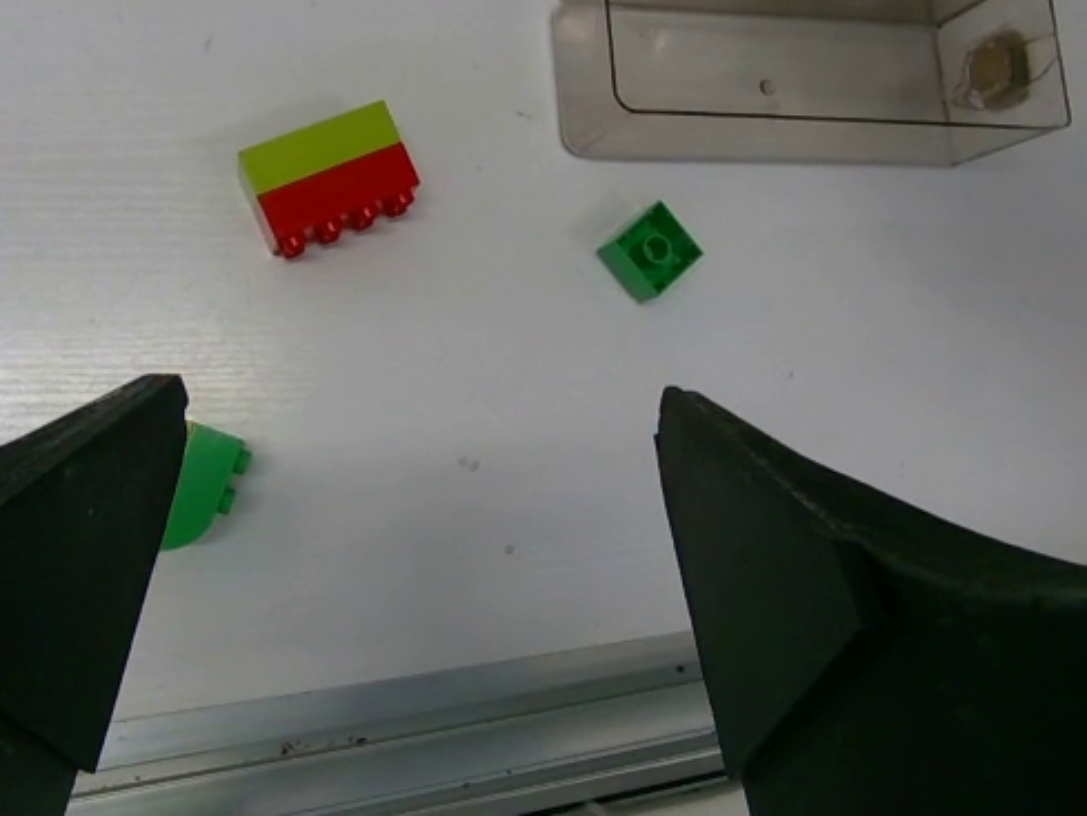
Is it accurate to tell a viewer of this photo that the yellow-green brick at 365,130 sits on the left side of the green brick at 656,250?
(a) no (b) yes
b

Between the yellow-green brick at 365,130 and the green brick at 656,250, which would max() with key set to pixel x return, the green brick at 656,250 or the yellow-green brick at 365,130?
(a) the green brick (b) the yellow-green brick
a

